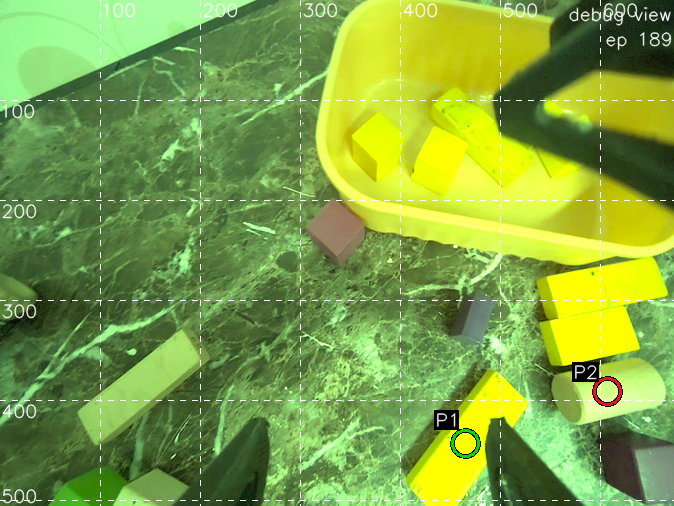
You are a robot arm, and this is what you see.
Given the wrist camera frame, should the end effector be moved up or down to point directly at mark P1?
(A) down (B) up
(A) down
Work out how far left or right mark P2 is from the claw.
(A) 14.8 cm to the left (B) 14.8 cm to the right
(B) 14.8 cm to the right
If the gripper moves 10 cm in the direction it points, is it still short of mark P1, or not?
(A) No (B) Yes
(A) No
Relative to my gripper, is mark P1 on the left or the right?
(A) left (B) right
(B) right
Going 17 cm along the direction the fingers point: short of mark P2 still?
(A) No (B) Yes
(A) No
